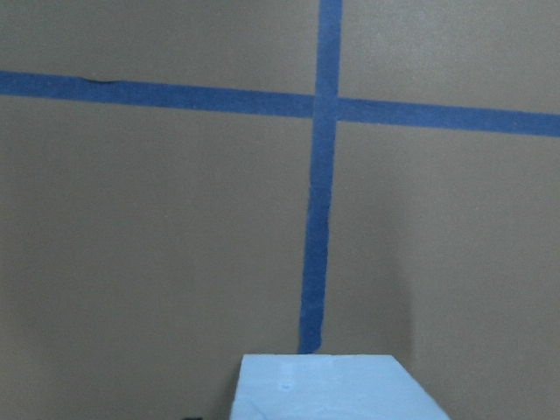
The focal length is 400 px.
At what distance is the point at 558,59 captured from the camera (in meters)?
0.175

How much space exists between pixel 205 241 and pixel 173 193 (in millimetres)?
24

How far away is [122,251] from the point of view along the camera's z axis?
0.167 metres

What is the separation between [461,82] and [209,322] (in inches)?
5.82

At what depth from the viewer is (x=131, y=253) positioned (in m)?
0.167

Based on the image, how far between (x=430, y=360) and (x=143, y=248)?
5.07 inches

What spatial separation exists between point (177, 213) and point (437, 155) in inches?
4.46

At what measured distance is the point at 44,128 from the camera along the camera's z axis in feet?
0.550

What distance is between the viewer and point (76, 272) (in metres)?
0.166

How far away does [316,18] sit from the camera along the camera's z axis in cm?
17.3

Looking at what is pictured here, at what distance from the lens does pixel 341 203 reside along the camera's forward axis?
0.560ft

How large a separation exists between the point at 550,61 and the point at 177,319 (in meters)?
0.195

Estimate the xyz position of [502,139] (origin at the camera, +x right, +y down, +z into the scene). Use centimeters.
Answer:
(9.6, -3.0, 17.4)

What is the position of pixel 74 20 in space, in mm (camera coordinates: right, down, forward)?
(-87, -79, 169)

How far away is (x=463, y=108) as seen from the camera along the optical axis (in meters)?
0.173

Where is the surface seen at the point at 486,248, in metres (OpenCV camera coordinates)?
(0.088, 0.017, 0.172)

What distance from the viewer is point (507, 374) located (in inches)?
6.71

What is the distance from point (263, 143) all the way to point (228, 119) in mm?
18
